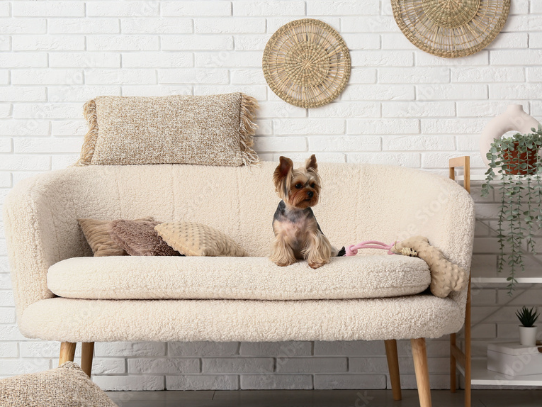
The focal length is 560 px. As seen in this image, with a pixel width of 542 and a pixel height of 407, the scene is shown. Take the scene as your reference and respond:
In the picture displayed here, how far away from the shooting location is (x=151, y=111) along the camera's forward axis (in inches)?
96.7

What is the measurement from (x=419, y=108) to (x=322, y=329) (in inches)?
53.1

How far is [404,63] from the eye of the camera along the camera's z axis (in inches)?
104

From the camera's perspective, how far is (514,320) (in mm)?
2586

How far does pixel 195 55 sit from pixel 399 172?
42.9 inches

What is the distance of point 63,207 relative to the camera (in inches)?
82.6

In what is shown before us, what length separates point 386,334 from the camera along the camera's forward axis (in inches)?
68.8

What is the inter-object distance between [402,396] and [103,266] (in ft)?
4.65

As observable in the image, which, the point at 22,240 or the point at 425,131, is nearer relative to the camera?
the point at 22,240

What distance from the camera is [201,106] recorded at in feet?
8.15

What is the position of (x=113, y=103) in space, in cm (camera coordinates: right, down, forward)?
(-71, -45, 247)

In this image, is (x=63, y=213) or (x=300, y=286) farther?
(x=63, y=213)

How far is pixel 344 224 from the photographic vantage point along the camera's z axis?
7.85 ft

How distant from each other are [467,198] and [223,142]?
1.06 meters

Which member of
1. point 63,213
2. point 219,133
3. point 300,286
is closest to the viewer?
point 300,286

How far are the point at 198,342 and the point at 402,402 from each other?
91cm

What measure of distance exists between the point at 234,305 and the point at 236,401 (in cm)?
75

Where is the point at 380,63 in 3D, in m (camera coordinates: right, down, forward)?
(0.51, -0.66, 2.64)

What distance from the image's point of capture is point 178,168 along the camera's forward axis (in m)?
2.43

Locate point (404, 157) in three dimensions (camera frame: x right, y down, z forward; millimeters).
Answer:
(625, -217, 2636)

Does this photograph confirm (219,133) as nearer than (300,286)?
No

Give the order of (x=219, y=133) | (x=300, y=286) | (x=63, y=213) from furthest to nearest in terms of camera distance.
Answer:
(x=219, y=133) > (x=63, y=213) > (x=300, y=286)

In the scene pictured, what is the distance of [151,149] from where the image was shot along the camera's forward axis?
2.44 metres
